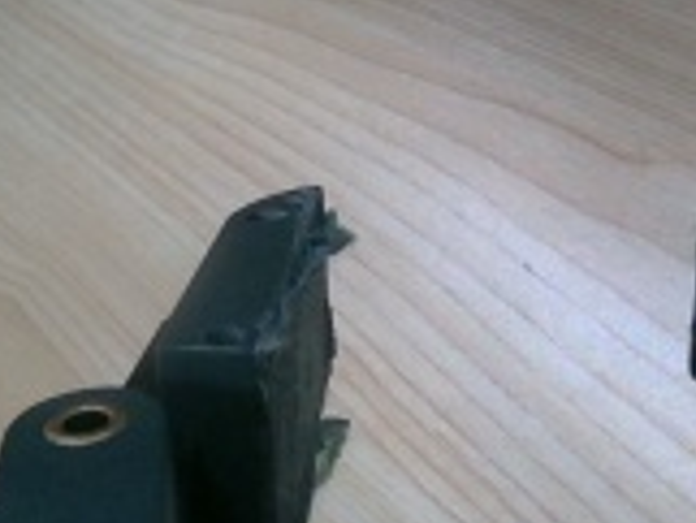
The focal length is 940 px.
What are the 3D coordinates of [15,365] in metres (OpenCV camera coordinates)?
(-0.085, 0.026, 0.252)

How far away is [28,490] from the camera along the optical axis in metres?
0.07

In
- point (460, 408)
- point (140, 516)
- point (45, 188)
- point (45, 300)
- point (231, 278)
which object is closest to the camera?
point (140, 516)

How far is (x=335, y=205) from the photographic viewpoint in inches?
9.02

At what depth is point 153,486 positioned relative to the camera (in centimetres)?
6.5

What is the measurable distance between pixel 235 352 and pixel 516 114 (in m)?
0.16

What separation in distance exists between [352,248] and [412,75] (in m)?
0.05

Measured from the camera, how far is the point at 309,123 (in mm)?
247

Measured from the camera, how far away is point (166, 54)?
0.29 m

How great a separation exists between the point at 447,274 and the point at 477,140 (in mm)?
36

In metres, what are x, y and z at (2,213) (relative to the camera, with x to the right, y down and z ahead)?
(-0.100, -0.014, 0.286)

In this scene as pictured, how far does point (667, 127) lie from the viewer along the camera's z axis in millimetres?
198

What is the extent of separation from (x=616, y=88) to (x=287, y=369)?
15.5 cm

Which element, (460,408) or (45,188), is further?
(45,188)

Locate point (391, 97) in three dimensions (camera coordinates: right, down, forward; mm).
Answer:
(12, -42, 238)

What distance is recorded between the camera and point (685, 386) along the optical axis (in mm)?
170

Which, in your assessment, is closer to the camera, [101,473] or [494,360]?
[101,473]

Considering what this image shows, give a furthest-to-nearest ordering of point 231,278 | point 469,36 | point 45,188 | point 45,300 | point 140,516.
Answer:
point 45,188 → point 45,300 → point 469,36 → point 231,278 → point 140,516

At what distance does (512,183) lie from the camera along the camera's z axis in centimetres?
21.0

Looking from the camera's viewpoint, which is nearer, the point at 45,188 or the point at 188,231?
the point at 188,231

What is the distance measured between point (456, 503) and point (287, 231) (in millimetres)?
104

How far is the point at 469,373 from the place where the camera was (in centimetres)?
19.2

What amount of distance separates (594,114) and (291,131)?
8.1 cm
